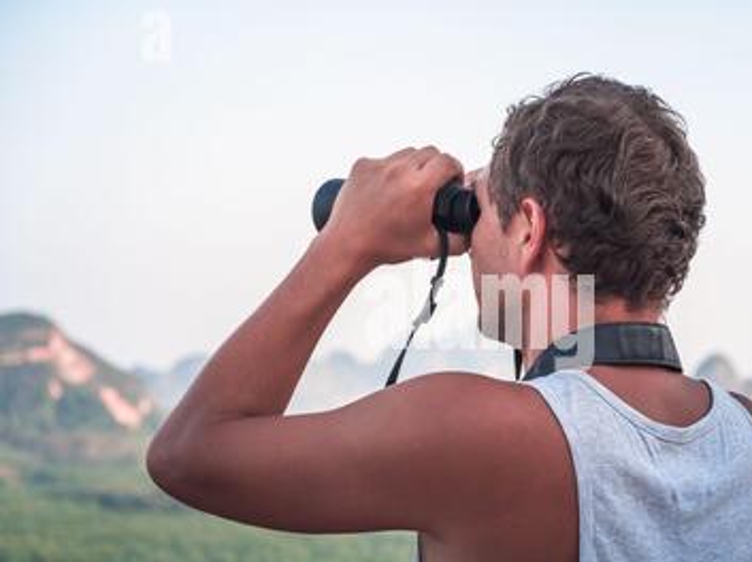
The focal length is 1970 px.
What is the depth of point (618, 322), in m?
1.676
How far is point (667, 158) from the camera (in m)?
1.684
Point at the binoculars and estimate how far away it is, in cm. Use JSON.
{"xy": [444, 207], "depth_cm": 175.0}
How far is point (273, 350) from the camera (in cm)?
166.3
